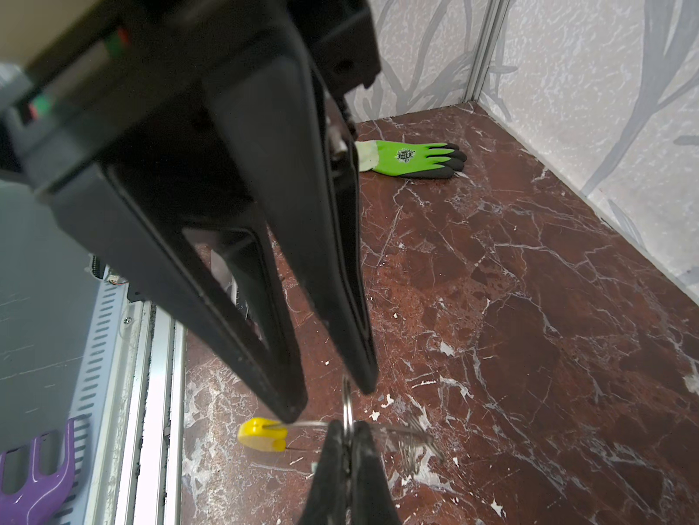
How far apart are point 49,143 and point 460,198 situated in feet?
1.874

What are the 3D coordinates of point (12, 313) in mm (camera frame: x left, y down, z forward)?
(500, 70, 428)

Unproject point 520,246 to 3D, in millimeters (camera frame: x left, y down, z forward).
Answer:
(-282, -24, 491)

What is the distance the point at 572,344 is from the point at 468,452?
0.202 metres

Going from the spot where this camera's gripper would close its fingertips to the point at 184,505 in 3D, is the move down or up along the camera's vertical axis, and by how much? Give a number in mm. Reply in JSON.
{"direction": "down", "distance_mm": 183}

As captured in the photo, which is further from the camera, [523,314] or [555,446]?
[523,314]

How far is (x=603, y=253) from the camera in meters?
0.480

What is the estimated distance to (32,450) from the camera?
308mm

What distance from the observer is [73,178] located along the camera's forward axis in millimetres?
65

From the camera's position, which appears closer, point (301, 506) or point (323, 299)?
point (323, 299)

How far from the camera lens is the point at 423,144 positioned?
2.072 feet

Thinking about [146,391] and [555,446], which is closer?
[555,446]

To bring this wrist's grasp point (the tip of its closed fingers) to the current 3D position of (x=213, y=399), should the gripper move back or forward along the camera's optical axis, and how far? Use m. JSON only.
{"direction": "forward", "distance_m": 0.264}

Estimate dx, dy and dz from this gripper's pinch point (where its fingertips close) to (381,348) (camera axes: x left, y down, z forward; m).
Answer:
(-0.045, 0.056, 0.299)

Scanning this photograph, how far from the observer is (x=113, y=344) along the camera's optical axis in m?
0.398

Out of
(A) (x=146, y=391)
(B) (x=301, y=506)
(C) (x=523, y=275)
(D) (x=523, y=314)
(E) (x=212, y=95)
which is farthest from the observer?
(C) (x=523, y=275)

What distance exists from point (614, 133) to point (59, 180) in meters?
0.718

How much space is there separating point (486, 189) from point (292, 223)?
1.944 feet

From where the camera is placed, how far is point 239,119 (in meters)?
0.059

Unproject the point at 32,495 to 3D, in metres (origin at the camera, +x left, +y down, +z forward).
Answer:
(0.314, 0.217, 0.285)

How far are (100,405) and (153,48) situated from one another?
44.5 cm

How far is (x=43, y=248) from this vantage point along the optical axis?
499 mm

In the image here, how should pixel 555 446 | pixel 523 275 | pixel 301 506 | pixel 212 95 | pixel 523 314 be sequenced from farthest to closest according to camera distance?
1. pixel 523 275
2. pixel 523 314
3. pixel 555 446
4. pixel 301 506
5. pixel 212 95

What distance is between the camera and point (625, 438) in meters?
0.331

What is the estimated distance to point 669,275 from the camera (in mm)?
471

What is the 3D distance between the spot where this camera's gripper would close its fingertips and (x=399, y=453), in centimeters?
27.8

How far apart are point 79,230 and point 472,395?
393mm
